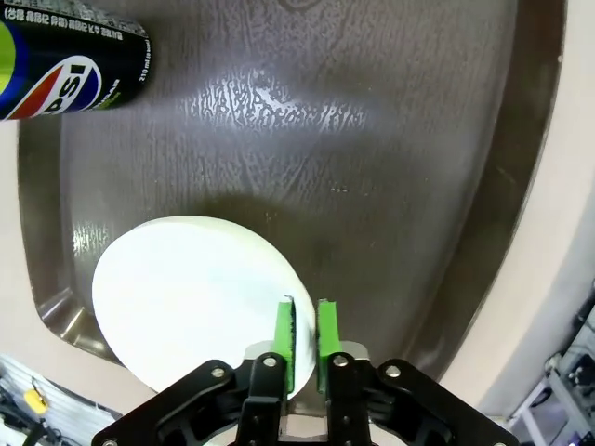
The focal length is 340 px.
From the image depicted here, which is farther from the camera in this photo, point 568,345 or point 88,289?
point 568,345

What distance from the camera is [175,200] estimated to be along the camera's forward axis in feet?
0.592

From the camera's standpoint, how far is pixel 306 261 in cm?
19.0

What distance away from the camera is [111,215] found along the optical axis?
7.35 inches

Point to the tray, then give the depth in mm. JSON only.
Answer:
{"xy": [371, 139], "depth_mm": 163}

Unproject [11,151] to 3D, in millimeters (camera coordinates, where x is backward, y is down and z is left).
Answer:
(-175, -57, 208)

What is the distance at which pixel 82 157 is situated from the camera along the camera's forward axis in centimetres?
17.3

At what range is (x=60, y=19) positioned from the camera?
0.075 meters

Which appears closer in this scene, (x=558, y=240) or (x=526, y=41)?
(x=526, y=41)

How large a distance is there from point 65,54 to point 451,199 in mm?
190

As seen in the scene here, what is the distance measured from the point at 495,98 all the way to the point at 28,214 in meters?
0.286

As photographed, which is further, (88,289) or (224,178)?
(88,289)

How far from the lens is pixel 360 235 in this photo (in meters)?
0.183

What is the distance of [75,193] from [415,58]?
0.213 meters

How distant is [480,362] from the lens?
0.220 metres

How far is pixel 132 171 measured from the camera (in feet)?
0.575

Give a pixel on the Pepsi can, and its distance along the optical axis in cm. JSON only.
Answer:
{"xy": [70, 60], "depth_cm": 8.7}

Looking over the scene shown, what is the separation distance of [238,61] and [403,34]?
0.083 m

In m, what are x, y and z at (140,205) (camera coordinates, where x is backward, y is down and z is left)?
(-0.183, -0.014, 0.093)
